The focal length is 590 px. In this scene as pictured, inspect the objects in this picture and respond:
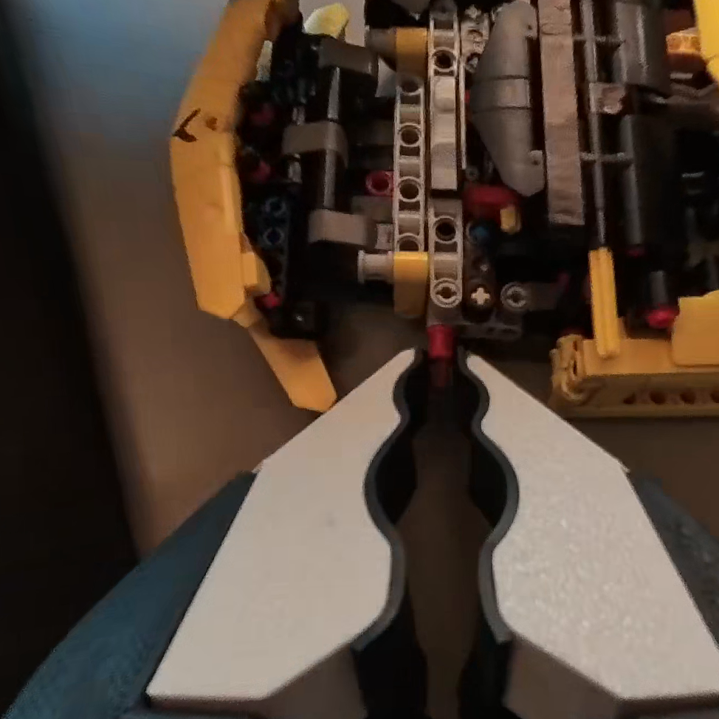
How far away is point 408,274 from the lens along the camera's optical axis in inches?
5.50

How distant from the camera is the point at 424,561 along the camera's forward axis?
0.466 feet

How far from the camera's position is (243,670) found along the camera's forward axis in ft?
0.216

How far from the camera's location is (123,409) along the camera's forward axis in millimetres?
163

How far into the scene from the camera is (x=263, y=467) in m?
0.099

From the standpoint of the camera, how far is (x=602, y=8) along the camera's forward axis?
142 mm

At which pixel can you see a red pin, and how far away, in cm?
[441, 342], 14.0 cm

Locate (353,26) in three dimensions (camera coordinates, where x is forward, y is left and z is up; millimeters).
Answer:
(205, -1, 105)

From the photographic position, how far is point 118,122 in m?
0.197

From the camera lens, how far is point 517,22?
14.0cm
